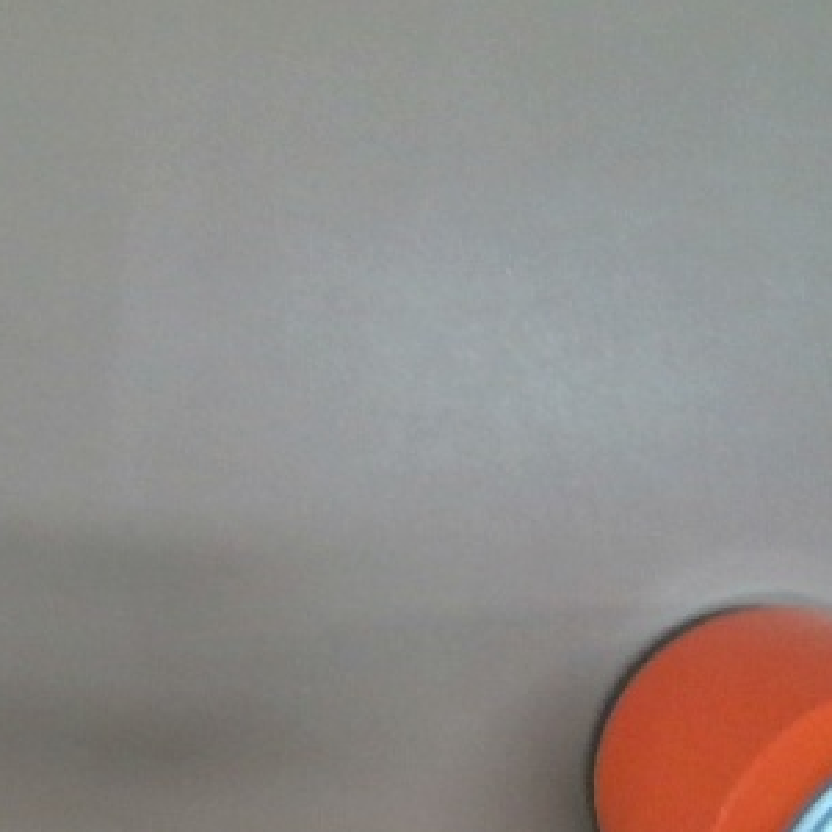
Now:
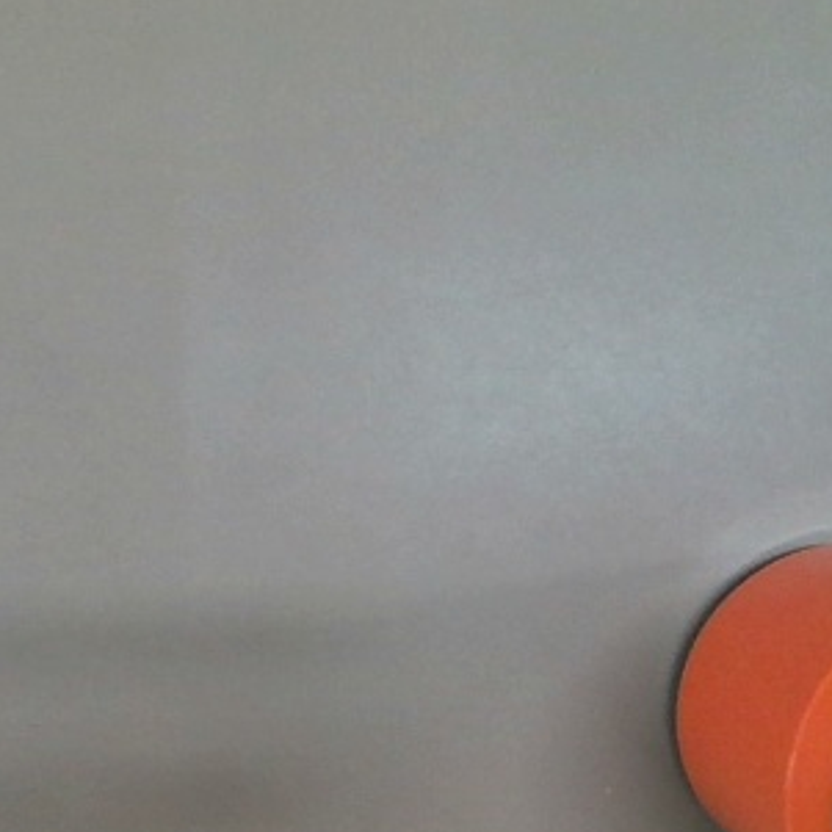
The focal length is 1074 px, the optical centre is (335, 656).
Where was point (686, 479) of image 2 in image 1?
[632, 524]
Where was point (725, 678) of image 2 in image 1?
[649, 739]
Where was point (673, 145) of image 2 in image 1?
[656, 172]
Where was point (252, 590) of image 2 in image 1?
[169, 592]
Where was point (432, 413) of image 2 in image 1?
[376, 426]
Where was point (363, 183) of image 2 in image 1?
[327, 172]
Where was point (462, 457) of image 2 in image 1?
[403, 476]
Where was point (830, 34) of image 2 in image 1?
[830, 77]
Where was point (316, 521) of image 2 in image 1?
[243, 526]
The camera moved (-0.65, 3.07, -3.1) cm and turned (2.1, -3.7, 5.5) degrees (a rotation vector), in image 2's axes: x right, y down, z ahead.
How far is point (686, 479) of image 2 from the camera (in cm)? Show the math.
In image 1: (632, 524)
Lens distortion: small
With the camera's turn undone = (632, 524) rotated by (-2.1, 3.7, -5.5) degrees = (694, 530)
Parallax in y = 530 - 479 = 51 px
Pixels from centre = 530 - 656 = -126 px
Depth = (focal length * move down - pixels from centre * move ahead) / parallax = (1074 * 3.07 - (-126) * (-3.1)) / 51 = (3297.18 - 390.6) / 51 = 2906.58 / 51 = 57.0 cm
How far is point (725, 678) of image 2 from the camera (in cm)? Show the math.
In image 1: (649, 739)
Lens distortion: small
With the camera's turn undone = (649, 739) rotated by (-2.1, 3.7, -5.5) degrees = (735, 746)
Parallax in y = 746 - 678 = 68 px
Pixels from centre = 746 - 656 = 90 px
Depth = (focal length * move down - pixels from centre * move ahead) / parallax = (1074 * 3.07 - 90 * (-3.1)) / 68 = (3297.18 - (-279)) / 68 = 3576.18 / 68 = 52.6 cm
